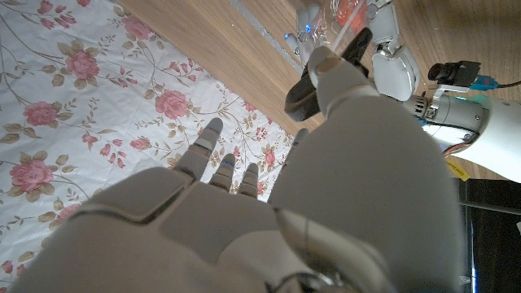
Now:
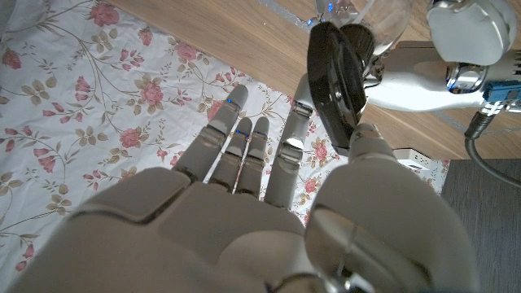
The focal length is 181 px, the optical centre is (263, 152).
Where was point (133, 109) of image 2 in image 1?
[51, 78]
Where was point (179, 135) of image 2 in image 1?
[116, 120]
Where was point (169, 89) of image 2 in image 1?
[109, 64]
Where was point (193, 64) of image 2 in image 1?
[143, 44]
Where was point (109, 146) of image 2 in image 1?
[3, 120]
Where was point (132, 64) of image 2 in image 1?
[57, 22]
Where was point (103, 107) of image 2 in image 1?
[1, 66]
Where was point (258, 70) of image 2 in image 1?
[218, 68]
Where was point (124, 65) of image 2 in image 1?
[45, 20]
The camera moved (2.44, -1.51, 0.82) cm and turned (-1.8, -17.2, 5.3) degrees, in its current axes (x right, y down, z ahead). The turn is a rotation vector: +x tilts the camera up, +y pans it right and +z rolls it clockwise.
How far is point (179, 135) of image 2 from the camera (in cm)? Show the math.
Same point in image 1: (116, 120)
Lens distortion: small
Without the rotation = (116, 120) rotated by (1.8, 17.2, -5.3) degrees = (188, 129)
Shift in x = 188 - 179 = 9 px, too small to triangulate
Depth: about 52.7 cm
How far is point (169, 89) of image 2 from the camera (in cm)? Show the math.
Same point in image 1: (109, 64)
Lens distortion: small, but non-square pixels can throw off triangulation
Depth: about 52.7 cm
